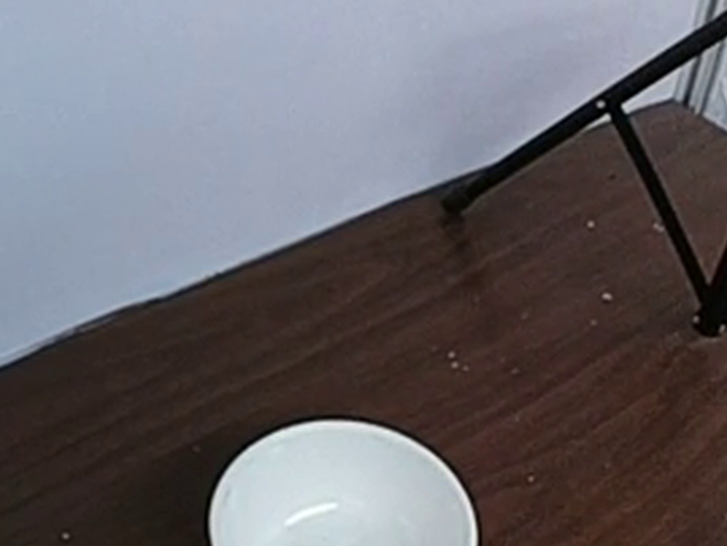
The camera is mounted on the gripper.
Need depth of the surface at <687, 185> from the camera. No need to be exact. ~76 cm
For the surface at <698, 120> and the surface at <422, 47>, which is farther from the camera? the surface at <698, 120>
In three-dimensional space, how far apart are the surface at <687, 185> and the surface at <498, 398>? No need to be exact. ~34 cm
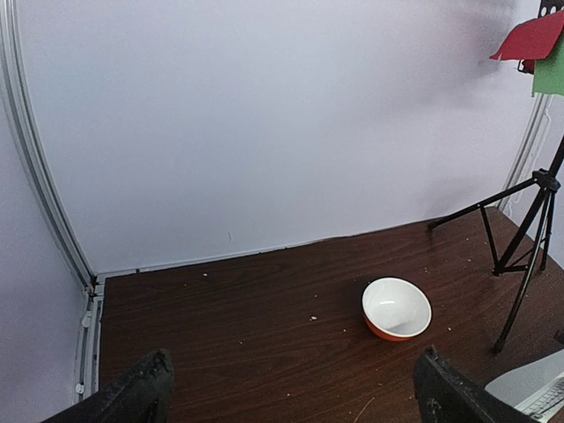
Need depth of the surface at <428, 124> from the camera. No need to be exact. ~56 cm
For the surface at <293, 69> and the surface at <315, 296>, which is farther from the camera? the surface at <315, 296>
In three-dimensional space, how far apart are the surface at <293, 69> and the surface at <315, 296>? No need to be exact. ~38 cm
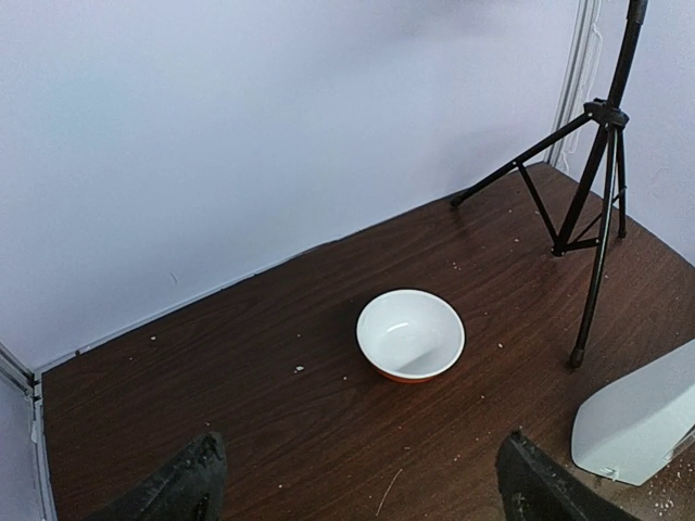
Need depth of the surface at <388, 83> from the camera. No need to be exact. ~47 cm
For the surface at <592, 80> and the surface at <75, 415>, which is farther from the camera? the surface at <592, 80>
In three-dimensional space, how far apart are the surface at <103, 325> and the surface at <458, 411>? No need to be exact. ~49 cm
